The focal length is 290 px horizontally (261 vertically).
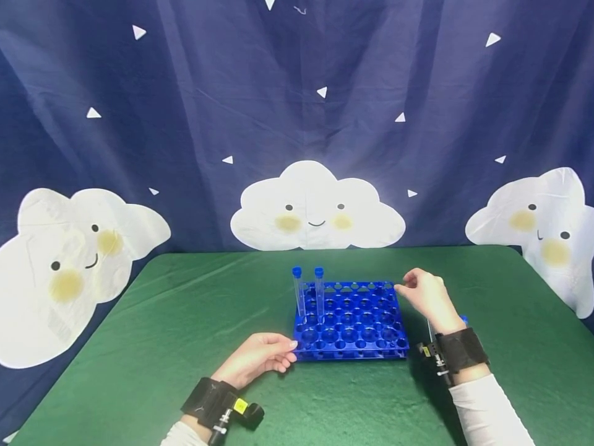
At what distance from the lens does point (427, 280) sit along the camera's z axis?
18.44 inches

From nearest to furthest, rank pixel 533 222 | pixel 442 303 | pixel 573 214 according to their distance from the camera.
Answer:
pixel 442 303, pixel 573 214, pixel 533 222

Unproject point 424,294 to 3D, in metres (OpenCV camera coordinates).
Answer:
(0.209, 0.131, 0.455)

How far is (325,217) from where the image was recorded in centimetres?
75.5

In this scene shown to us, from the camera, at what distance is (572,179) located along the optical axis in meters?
0.552

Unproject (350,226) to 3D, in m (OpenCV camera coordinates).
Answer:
(0.142, 0.011, 0.763)

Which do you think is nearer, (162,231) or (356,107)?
(356,107)

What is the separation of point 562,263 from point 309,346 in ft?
1.976

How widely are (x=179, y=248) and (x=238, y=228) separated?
19.2 centimetres

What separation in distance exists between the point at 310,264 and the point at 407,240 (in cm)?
27.9

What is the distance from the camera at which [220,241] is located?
824mm

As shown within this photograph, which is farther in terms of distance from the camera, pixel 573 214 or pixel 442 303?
pixel 573 214

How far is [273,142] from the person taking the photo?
2.137ft

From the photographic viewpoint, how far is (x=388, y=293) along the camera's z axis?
1.952 feet

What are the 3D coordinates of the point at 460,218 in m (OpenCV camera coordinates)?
(0.433, -0.012, 0.722)

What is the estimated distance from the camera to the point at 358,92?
574 mm

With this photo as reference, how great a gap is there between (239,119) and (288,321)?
1.564 feet

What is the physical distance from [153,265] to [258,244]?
271 mm

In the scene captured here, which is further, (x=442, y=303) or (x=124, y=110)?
(x=124, y=110)

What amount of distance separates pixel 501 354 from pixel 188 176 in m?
0.764

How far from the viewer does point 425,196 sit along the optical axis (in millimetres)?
692

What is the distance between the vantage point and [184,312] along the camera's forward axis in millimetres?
664

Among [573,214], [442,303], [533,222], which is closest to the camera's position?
[442,303]
